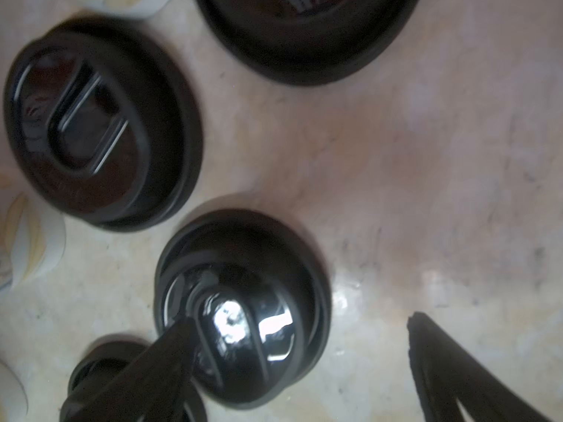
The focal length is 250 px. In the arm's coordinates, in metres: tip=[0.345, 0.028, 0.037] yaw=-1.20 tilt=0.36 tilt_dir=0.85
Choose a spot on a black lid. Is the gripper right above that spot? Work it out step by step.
Black lid: pixel (241, 277)
Spot straight below the gripper: (304, 320)
Error right in the picture ~ -0.028 m
Error up in the picture ~ 0.015 m
Picture right, in the arm's axes = (cos(yaw), sin(yaw)) = (cos(-1.20), sin(-1.20)) = (0.362, -0.932)
Picture up, in the arm's axes = (-sin(yaw), cos(yaw)) = (0.932, 0.362)
Move = error right * picture right + error up * picture up = -0.028 * (0.362, -0.932) + 0.015 * (0.932, 0.362) = (0.004, 0.032) m
Goal = tip + move = (0.345, 0.028) + (0.004, 0.032) = (0.349, 0.060) m
Distance to move = sqrt(0.004**2 + 0.032**2) = 0.032 m
Lined up (within 0.02 m)? 0.032 >= 0.02, so no
